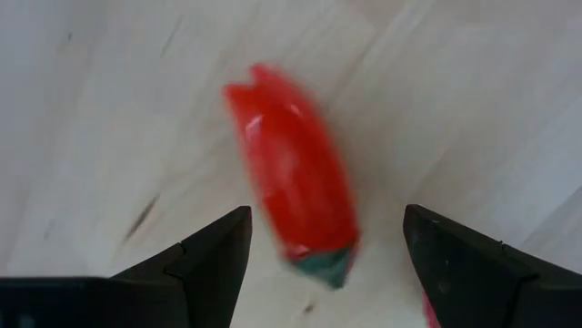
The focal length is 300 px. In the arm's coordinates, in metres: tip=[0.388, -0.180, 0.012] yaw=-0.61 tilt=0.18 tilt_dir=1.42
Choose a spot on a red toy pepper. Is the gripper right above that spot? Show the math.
Red toy pepper: at (296, 181)
Where the gripper would land: (321, 218)
Offset right in the image ≈ -0.008 m
Offset up in the image ≈ 0.017 m
Image right, in the arm's axes = (cos(yaw), sin(yaw)) = (cos(-0.61), sin(-0.61)) = (0.820, -0.573)
Image up, in the arm's axes = (-sin(yaw), cos(yaw)) = (0.573, 0.820)
Move = offset right × image right + offset up × image up = -0.008 × (0.820, -0.573) + 0.017 × (0.573, 0.820) = (0.003, 0.019) m
Goal = tip + move = (0.388, -0.180) + (0.003, 0.019) = (0.391, -0.161) m
Distance to move = √(0.003² + 0.019²) = 0.019 m
Lined up (within 0.02 m)? 0.019 < 0.02, so yes
